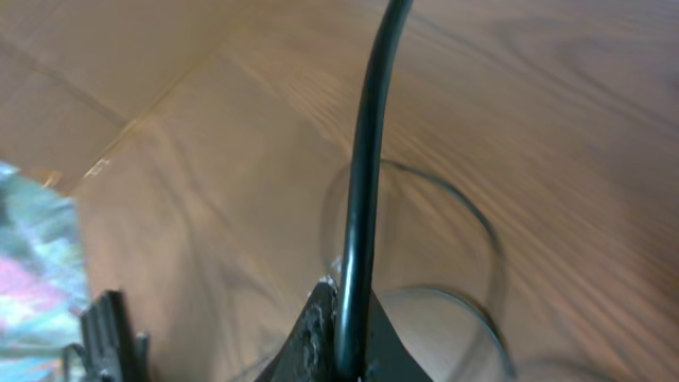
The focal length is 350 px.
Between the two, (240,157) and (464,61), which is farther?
(240,157)

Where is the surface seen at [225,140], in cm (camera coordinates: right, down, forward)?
(-18.7, -8.2, 57.9)

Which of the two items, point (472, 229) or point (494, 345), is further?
point (472, 229)

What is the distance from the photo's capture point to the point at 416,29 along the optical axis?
496 mm

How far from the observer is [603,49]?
0.358m

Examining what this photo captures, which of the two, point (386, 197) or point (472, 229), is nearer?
point (472, 229)

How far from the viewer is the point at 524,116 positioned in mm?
364

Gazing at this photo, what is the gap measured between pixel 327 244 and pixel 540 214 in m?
0.220

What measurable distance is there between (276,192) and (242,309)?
155mm

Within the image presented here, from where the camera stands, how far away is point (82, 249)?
0.627 metres

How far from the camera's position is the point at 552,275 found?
0.289 metres

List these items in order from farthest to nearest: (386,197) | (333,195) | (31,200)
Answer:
1. (31,200)
2. (333,195)
3. (386,197)

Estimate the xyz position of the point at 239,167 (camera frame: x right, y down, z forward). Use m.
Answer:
(-0.150, -0.035, 0.532)

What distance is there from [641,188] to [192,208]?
21.41 inches

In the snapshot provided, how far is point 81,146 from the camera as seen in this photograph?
0.711 m

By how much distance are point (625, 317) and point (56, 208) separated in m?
0.974

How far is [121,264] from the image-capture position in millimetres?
555

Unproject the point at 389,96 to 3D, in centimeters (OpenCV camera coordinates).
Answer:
(7.2, -12.5, 46.0)

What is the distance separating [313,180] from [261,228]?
0.094m

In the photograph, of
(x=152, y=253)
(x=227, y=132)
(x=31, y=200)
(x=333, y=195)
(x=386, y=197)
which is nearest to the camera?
(x=386, y=197)

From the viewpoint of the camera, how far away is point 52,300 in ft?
2.774

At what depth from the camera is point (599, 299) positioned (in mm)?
268

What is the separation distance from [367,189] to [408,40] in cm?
47.5
